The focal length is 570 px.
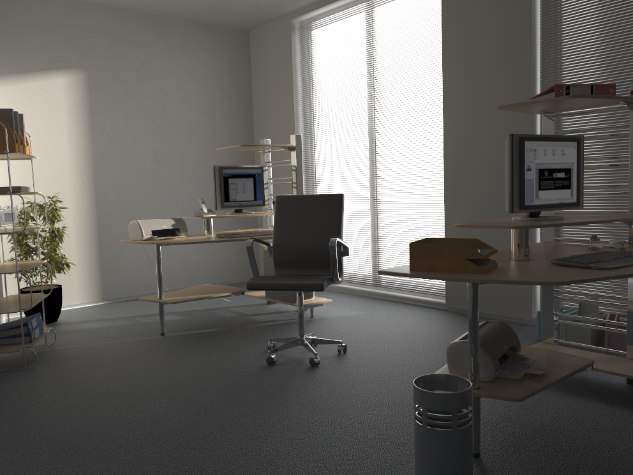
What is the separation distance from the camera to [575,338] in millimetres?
3697

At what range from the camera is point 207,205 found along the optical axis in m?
6.51

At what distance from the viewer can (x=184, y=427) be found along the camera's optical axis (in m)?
2.63

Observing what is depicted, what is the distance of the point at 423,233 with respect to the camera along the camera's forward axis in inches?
207

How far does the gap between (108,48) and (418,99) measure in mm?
3146

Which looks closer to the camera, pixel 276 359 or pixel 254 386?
pixel 254 386

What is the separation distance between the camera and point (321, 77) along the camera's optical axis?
6.15m

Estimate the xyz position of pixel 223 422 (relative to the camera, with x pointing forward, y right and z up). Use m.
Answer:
(2.67, -0.44, -0.87)

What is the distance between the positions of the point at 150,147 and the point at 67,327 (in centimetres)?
218

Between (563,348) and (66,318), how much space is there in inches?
163

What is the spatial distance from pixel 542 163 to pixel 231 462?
198 cm

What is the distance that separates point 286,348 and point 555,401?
1.61 metres

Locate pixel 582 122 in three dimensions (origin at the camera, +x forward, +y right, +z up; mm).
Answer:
(3965, 1861, 802)

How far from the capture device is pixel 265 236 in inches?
172

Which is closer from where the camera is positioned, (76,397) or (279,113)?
(76,397)

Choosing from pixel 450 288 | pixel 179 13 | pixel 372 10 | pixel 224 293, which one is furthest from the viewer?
pixel 179 13

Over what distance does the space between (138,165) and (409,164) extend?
9.25 feet

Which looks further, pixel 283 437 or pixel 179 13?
pixel 179 13

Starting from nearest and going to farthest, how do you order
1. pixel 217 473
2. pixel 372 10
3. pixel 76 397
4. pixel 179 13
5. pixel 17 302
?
pixel 217 473 < pixel 76 397 < pixel 17 302 < pixel 372 10 < pixel 179 13

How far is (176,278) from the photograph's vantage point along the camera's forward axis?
20.7ft

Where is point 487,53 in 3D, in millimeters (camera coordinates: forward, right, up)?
(4408, 1328, 1427)

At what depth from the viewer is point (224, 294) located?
14.8 feet

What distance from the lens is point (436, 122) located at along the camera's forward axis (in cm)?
490
